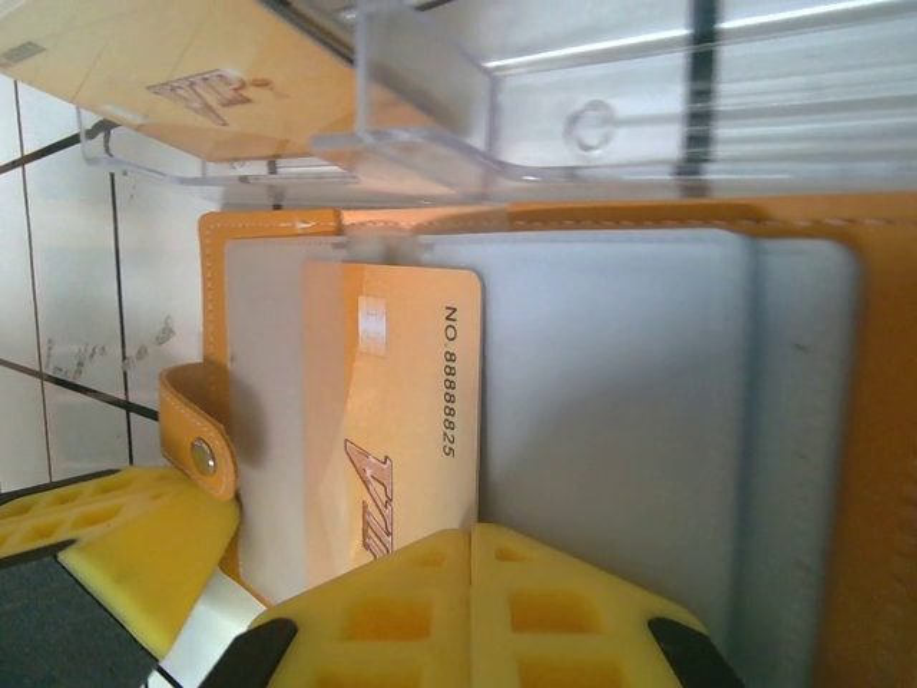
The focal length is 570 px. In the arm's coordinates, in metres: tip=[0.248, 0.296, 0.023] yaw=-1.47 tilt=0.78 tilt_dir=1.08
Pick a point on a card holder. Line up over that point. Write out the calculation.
Card holder: at (864, 250)
Spot straight below the gripper: (470, 559)
Error right in the picture ≈ 0.052 m
Error up in the picture ≈ 0.046 m
Picture right, in the arm's axes = (cos(yaw), sin(yaw)) = (cos(-1.47), sin(-1.47)) = (0.101, -0.995)
Picture up, in the arm's axes = (-sin(yaw), cos(yaw)) = (0.995, 0.101)
Move = error right · picture right + error up · picture up = 0.052 · (0.101, -0.995) + 0.046 · (0.995, 0.101) = (0.051, -0.047) m
Goal = tip + move = (0.248, 0.296) + (0.051, -0.047) = (0.299, 0.249) m
Distance to move = √(0.051² + (-0.047)²) = 0.069 m
Already lined up (within 0.02 m)? 0.069 ≥ 0.02, so no
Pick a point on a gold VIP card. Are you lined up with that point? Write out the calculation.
Gold VIP card: at (393, 333)
Spot straight below the gripper: (470, 559)
Error right in the picture ≈ -0.014 m
Error up in the picture ≈ 0.037 m
Picture right, in the arm's axes = (cos(yaw), sin(yaw)) = (cos(-1.47), sin(-1.47)) = (0.101, -0.995)
Picture up, in the arm's axes = (-sin(yaw), cos(yaw)) = (0.995, 0.101)
Move = error right · picture right + error up · picture up = -0.014 · (0.101, -0.995) + 0.037 · (0.995, 0.101) = (0.035, 0.018) m
Goal = tip + move = (0.248, 0.296) + (0.035, 0.018) = (0.283, 0.314) m
Distance to move = √(0.035² + 0.018²) = 0.039 m
Lined up (within 0.02 m)? 0.039 ≥ 0.02, so no
